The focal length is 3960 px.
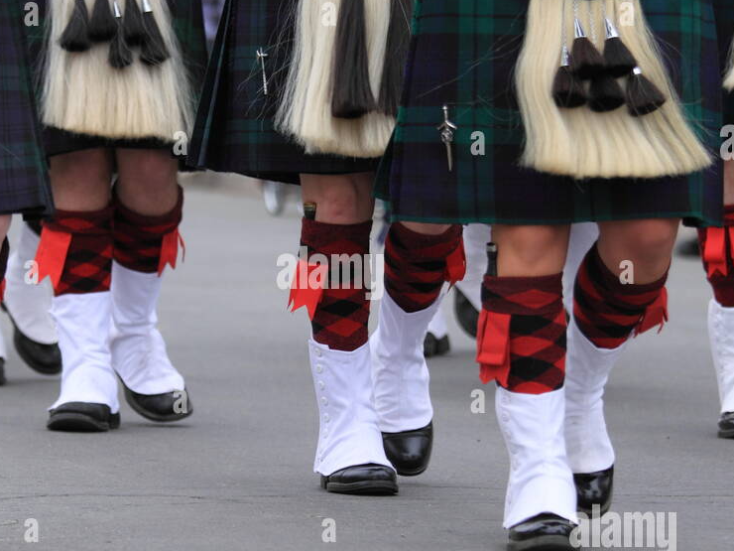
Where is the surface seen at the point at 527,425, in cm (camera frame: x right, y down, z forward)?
(31, 29, 778)

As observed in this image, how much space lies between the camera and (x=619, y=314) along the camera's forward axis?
815 cm

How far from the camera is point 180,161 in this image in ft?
36.9

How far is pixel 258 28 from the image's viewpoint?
376 inches

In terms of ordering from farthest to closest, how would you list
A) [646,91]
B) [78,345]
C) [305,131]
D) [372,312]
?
[372,312] → [78,345] → [305,131] → [646,91]

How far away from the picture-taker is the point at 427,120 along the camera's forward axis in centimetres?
790

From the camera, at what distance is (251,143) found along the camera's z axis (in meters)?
9.60

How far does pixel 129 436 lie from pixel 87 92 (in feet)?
3.53

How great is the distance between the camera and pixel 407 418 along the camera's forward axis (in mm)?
9935

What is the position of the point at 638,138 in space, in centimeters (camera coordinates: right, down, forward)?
(52, -26, 755)

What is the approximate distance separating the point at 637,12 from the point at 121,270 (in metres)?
4.29

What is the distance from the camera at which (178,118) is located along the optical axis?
426 inches

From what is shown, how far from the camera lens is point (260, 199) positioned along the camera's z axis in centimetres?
3394

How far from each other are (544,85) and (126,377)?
14.2 feet

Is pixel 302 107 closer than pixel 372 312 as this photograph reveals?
Yes

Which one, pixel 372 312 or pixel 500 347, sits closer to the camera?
pixel 500 347

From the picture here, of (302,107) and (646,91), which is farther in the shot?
(302,107)

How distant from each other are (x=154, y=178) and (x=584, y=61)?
397cm

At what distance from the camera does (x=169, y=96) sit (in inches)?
425

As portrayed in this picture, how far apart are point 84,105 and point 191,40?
0.56 metres

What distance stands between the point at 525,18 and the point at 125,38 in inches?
119

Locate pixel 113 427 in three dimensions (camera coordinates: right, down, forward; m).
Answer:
(-0.72, 0.43, 11.30)

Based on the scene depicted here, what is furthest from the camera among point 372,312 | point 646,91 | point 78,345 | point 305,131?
point 372,312
